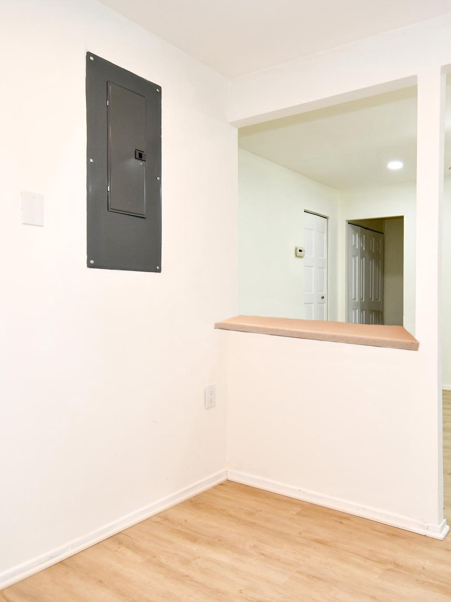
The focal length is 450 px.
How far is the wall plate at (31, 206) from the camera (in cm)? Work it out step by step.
Edge pixels: (32, 192), (32, 225)
Physical size ~ 12.5 cm
Size in pixels = 225 - 192 = 33 px
Distance from the camera = focal length * physical size / size in pixels = 450 * 12.5 / 33 = 170.5 cm
